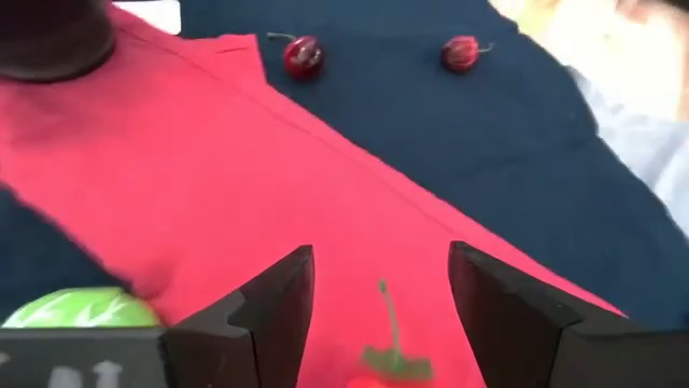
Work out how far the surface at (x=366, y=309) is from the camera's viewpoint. 5.9 in
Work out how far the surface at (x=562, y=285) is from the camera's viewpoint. 6.7 in
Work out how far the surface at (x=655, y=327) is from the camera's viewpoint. 6.6 in
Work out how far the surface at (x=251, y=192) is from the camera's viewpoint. 6.3 in
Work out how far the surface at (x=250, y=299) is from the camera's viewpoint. 2.7 in
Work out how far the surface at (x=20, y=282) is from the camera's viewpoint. 5.4 in
